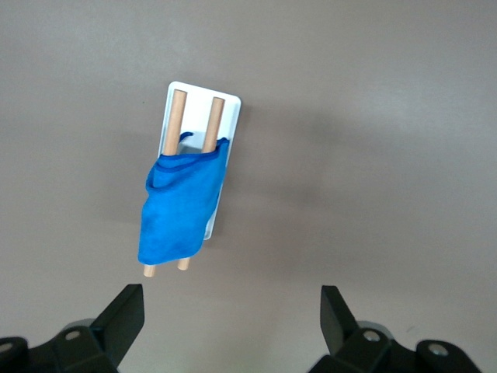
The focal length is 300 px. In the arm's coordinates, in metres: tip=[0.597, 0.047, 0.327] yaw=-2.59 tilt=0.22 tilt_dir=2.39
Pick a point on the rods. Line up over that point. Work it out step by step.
Rods: pixel (178, 116)
Where the gripper would land: (231, 167)
Offset right in the picture ≈ -0.054 m
Offset up in the picture ≈ 0.090 m
Picture right, in the arm's axes = (cos(yaw), sin(yaw)) = (cos(-2.59), sin(-2.59)) = (-0.852, -0.524)
Picture up, in the arm's axes = (-sin(yaw), cos(yaw)) = (0.524, -0.852)
Move = offset right * picture right + offset up * picture up = -0.054 * (-0.852, -0.524) + 0.090 * (0.524, -0.852) = (0.093, -0.048) m
New position = tip + move = (0.597, 0.047) + (0.093, -0.048) = (0.690, -0.001) m
Length of the move = sqrt(0.093^2 + (-0.048)^2) = 0.105 m
Lined up before the move (within 0.02 m)? 0.105 >= 0.02, so no
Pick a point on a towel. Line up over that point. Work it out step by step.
Towel: pixel (180, 206)
Where the gripper would land: (231, 167)
Offset right in the picture ≈ -0.062 m
Offset up in the picture ≈ -0.016 m
Picture right, in the arm's axes = (cos(yaw), sin(yaw)) = (cos(-2.59), sin(-2.59)) = (-0.852, -0.524)
Picture up, in the arm's axes = (-sin(yaw), cos(yaw)) = (0.524, -0.852)
Move = offset right * picture right + offset up * picture up = -0.062 * (-0.852, -0.524) + (-0.016) * (0.524, -0.852) = (0.044, 0.046) m
New position = tip + move = (0.597, 0.047) + (0.044, 0.046) = (0.641, 0.093) m
Length of the move = sqrt(0.044^2 + 0.046^2) = 0.064 m
Lined up before the move (within 0.02 m)? 0.064 >= 0.02, so no
